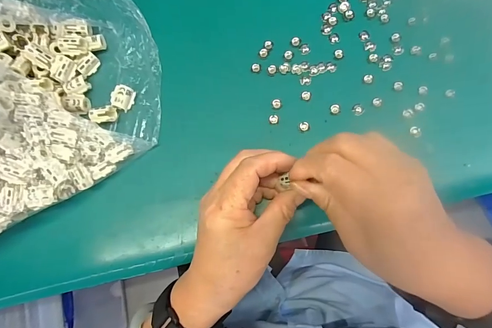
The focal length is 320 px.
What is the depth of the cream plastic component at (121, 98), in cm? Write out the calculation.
Edge pixels: (111, 91), (134, 103)
Physical size ~ 2.4 cm
Apparent size = sqrt((134 - 111)**2 + (103 - 91)**2) = 26 px
Depth = focal length * physical size / apparent size = 320 * 2.4 / 26 = 29.5 cm
